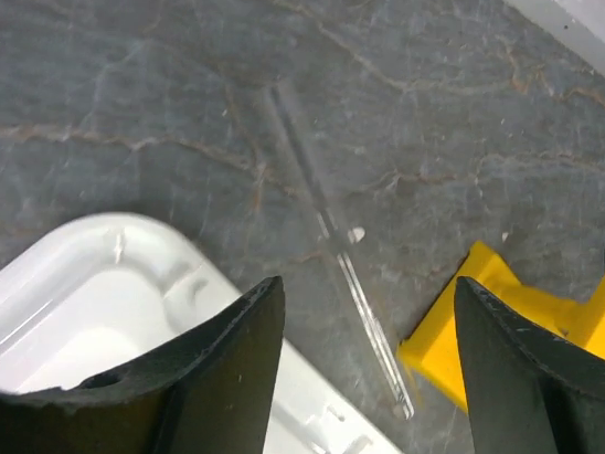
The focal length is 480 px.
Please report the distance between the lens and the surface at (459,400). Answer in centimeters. 25.2cm
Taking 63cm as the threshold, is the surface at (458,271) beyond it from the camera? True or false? false
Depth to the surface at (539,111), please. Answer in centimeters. 26.8cm
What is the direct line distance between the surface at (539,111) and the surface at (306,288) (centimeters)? 17.6cm
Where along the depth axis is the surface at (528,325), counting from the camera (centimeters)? 9.7cm
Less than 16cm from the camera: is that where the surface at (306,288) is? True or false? false
